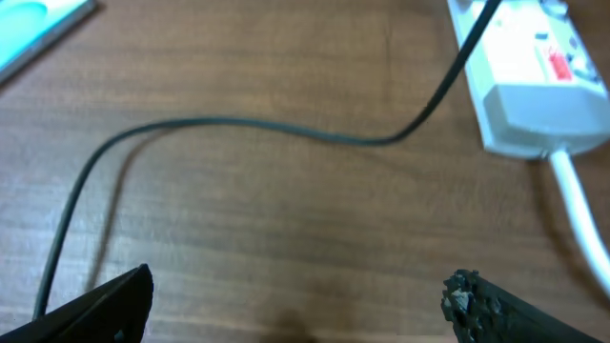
A straight line from the red marking at (559,65) to the charger at (238,121) would be 0.184 m long.
A straight line from point (376,277) to point (220,171) would be 0.097 m long.
A straight line from point (531,289) to point (414,64) would be 0.145 m long.
A straight line from point (361,171) to point (146,309) would be 0.117 m long.
Seen from the camera, the charger at (238,121) lies at a depth of 0.187 m.
The z-distance from the camera to the red marking at (559,65) is 0.170 m.
Between point (220,171) and point (414,64), the one more in the foreground is point (220,171).
From the lens, point (361,171) is about 0.168 m away.
